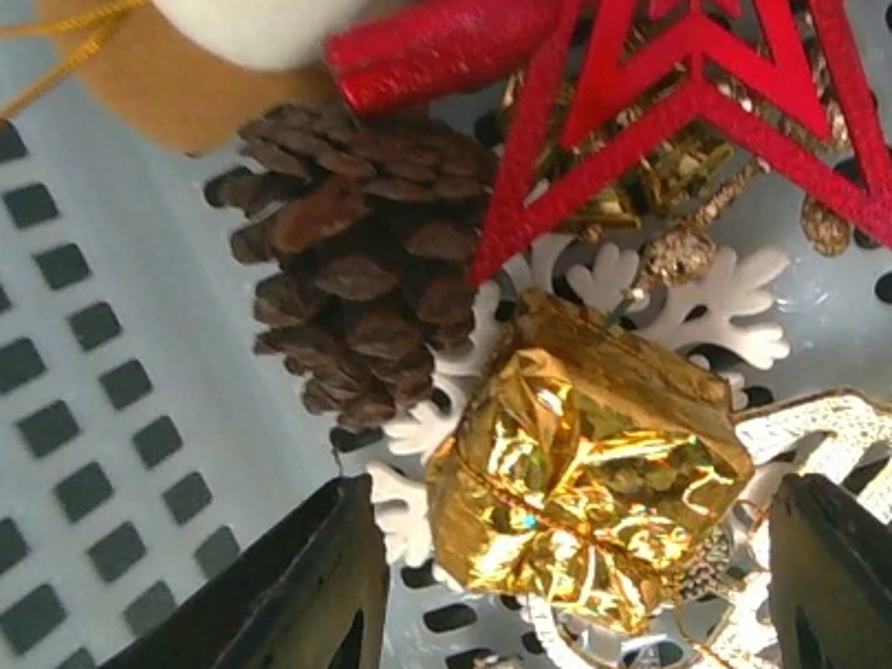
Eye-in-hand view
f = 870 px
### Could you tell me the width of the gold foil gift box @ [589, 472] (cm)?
3.4

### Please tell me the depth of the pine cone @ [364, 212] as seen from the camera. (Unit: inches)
4.2

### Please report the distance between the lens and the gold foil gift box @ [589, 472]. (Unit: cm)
10.4

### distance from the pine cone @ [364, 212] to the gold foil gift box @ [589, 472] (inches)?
1.6

